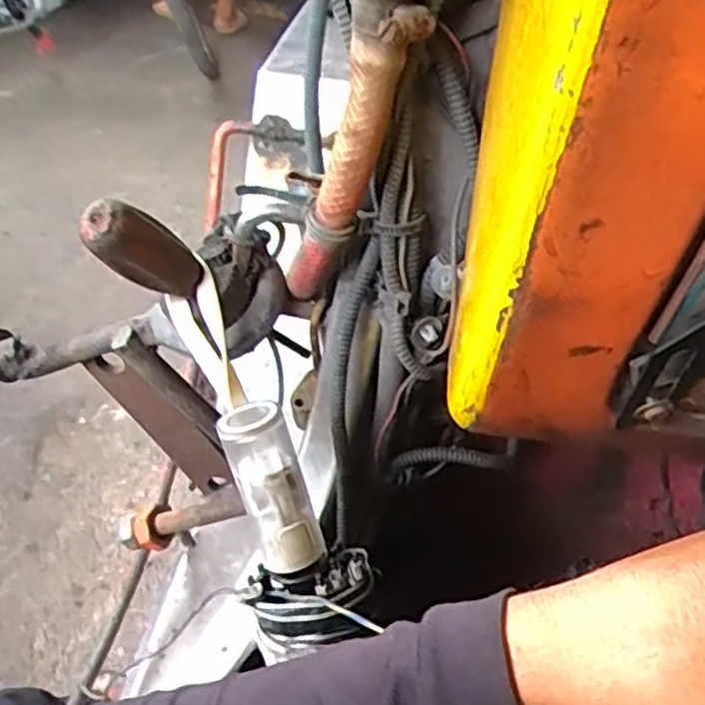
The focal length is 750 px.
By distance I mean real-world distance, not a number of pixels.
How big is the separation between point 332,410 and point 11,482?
1.256 m

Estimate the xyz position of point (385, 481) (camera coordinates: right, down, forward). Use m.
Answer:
(0.020, 0.075, 0.439)

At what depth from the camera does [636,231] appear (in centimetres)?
18.9

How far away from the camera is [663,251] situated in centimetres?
19.5

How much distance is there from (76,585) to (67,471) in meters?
0.297

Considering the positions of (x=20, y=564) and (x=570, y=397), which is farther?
(x=20, y=564)

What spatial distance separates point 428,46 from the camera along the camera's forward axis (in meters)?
0.283

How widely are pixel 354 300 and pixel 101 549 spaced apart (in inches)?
45.17

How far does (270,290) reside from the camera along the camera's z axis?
14.79 inches

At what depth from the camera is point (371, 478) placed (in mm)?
438

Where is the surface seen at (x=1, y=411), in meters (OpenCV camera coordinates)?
(-0.787, 0.133, 1.688)

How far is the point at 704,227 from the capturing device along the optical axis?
0.187 m

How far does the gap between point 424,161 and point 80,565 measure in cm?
120.7

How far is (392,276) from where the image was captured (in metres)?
0.355

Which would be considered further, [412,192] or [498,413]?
[412,192]

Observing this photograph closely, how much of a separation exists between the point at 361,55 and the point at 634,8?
148 millimetres

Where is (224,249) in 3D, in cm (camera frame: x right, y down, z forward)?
(-6.5, -5.3, 38.3)

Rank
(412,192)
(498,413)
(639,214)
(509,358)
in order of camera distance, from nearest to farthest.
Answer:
1. (639,214)
2. (509,358)
3. (498,413)
4. (412,192)

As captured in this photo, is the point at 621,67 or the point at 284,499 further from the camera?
the point at 284,499

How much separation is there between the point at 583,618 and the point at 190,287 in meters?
0.238

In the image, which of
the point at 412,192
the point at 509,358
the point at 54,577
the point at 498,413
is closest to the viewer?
the point at 509,358

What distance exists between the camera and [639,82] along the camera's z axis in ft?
0.520

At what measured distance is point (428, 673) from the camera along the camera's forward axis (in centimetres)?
19.8
